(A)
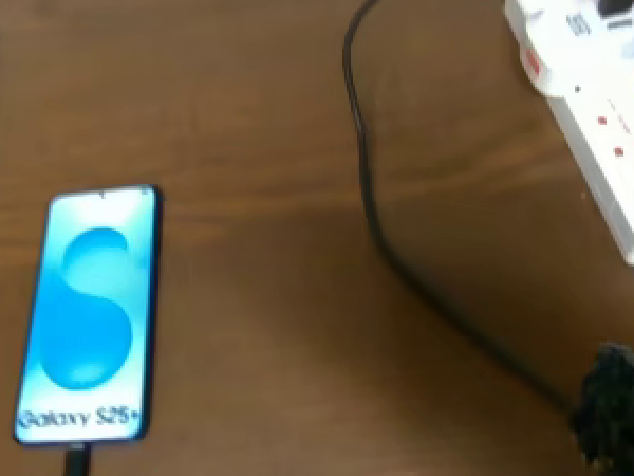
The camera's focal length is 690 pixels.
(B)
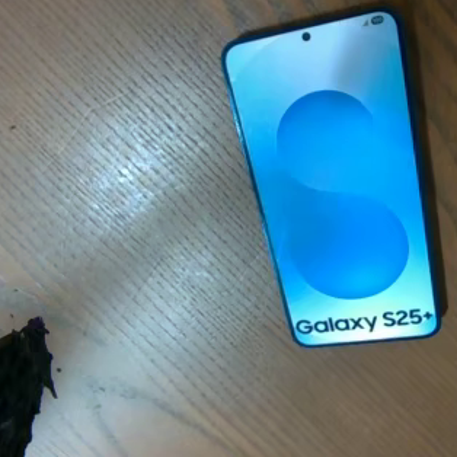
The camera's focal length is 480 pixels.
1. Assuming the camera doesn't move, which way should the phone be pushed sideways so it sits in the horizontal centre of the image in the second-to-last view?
right
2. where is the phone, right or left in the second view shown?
right
